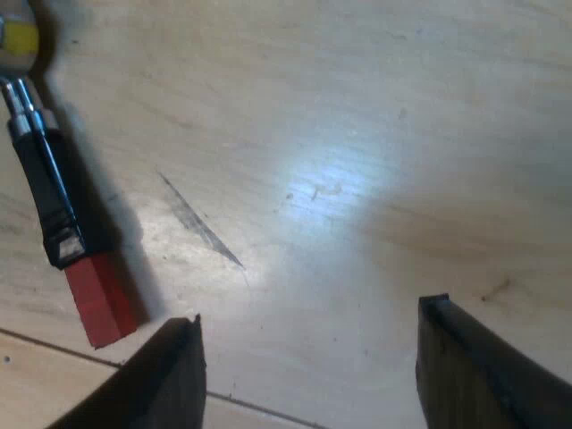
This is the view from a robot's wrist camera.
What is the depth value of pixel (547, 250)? 10.2 inches.
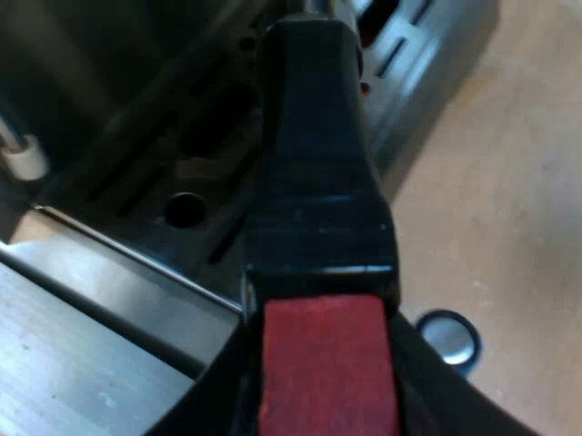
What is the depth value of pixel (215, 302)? 8.6 inches.
